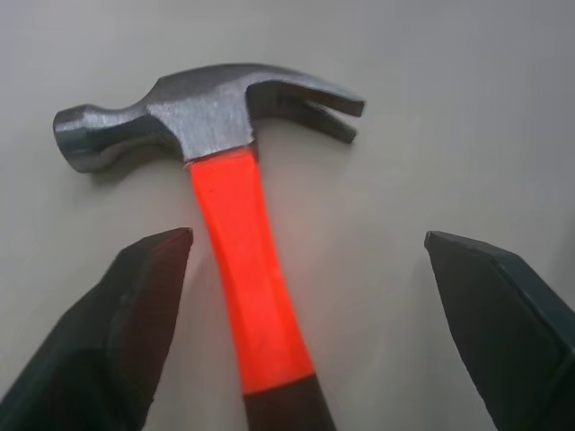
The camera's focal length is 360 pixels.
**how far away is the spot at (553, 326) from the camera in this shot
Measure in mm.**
It's 58 millimetres away.

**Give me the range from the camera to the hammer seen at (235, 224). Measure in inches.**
4.4 inches from the camera.

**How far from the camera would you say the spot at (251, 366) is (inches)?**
The camera is 3.8 inches from the spot at (251, 366).

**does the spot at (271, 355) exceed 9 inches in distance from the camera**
no

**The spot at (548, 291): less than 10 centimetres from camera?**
yes

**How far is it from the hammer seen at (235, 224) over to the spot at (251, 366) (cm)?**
Somewhere around 4.2 centimetres.

